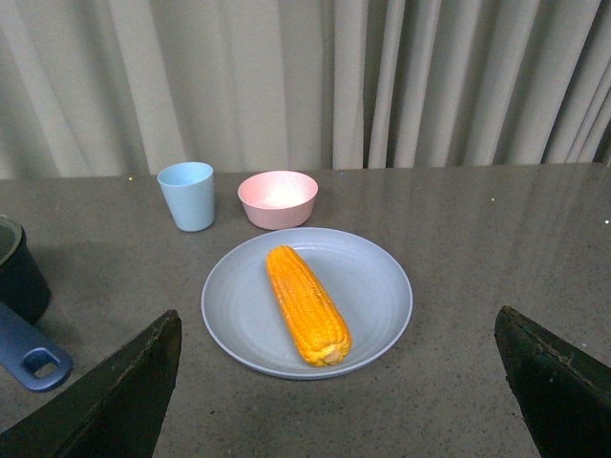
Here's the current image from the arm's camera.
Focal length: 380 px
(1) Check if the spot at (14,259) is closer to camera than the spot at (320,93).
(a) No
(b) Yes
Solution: b
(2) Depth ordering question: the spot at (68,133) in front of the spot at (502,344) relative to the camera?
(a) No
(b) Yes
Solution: a
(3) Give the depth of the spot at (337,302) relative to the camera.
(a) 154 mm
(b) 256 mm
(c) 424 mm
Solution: c
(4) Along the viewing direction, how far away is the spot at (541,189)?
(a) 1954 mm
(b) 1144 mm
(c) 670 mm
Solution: c
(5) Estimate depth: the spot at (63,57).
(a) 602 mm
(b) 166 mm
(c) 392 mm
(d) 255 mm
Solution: a
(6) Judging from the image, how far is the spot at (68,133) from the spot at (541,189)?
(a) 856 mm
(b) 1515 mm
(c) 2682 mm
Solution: a
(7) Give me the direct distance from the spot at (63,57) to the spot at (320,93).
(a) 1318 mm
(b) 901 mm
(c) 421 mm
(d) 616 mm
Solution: c
